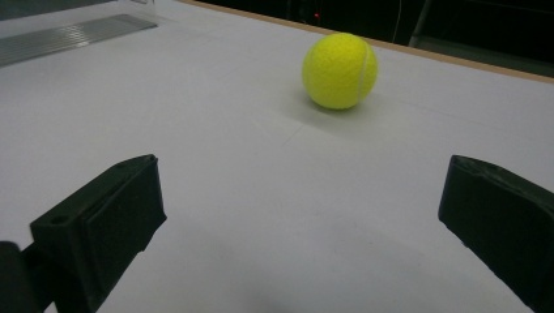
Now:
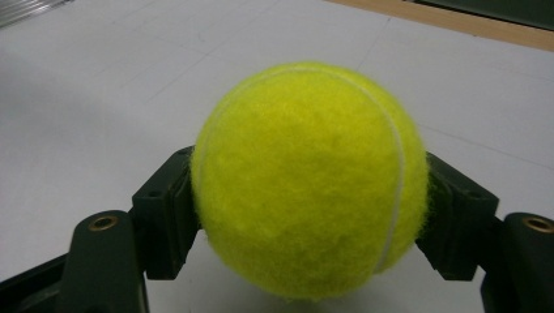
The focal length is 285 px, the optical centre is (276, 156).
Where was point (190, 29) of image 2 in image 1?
[242, 45]
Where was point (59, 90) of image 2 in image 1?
[159, 69]
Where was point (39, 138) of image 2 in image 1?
[152, 90]
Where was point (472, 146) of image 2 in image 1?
[432, 112]
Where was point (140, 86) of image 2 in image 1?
[212, 71]
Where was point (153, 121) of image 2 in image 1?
[224, 87]
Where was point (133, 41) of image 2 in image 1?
[204, 49]
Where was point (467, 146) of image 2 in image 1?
[429, 112]
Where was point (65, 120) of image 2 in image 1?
[166, 83]
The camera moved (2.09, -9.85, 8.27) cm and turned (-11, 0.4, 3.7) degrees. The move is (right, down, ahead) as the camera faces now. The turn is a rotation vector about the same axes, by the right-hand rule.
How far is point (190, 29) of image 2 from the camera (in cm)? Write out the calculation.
Match in image 1: (242, 45)
Lens distortion: small
Without the rotation = (242, 45) rotated by (11, -0.4, -3.7) degrees = (227, -21)
Shift in y = -21 − 29 = -50 px
Pixels from centre = -21 − 156 = -177 px
Depth = (focal length × move down − pixels from centre × move ahead) ÷ shift = (285 × (-9.85) − (-177) × 8.27) ÷ (-50) = (-2807.25 − (-1463.79)) ÷ (-50) = -1343.46 ÷ (-50) = 26.9 cm
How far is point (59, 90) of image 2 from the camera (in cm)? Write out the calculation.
Match in image 1: (159, 69)
Lens distortion: small
Without the rotation = (159, 69) rotated by (11, -0.4, -3.7) degrees = (139, 13)
Shift in x = 139 − 59 = 80 px
Pixels from centre = 139 − 276 = -137 px
Depth = (focal length × move right − pixels from centre × move ahead) ÷ shift = (285 × 2.09 − (-137) × 8.27) ÷ 80 = (595.65 − (-1132.99)) ÷ 80 = 1728.64 ÷ 80 = 21.6 cm
